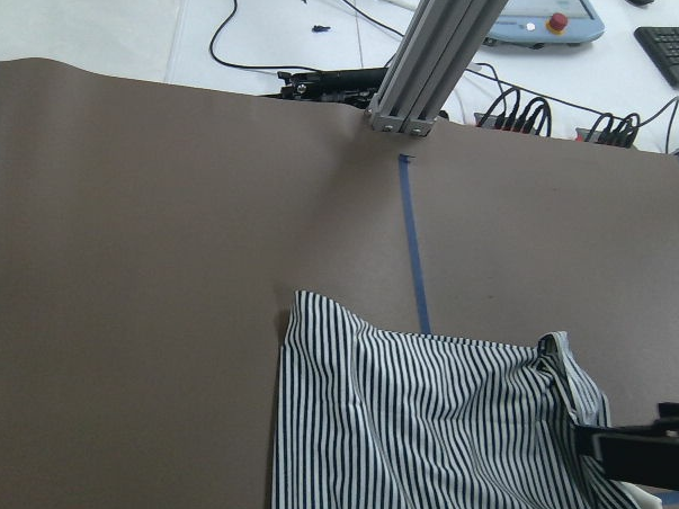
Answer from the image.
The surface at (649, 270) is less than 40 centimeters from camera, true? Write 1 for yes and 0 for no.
0

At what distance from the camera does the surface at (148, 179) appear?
46.5 centimeters.

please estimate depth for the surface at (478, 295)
50.2 centimeters.

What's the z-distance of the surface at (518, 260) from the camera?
53.5 centimeters.

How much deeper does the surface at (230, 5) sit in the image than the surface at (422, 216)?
22.2 centimeters.

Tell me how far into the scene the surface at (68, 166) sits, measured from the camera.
45.0 centimeters.

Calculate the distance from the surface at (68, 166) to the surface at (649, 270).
59.6 centimeters.

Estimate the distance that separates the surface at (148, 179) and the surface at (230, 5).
40.8 centimeters.

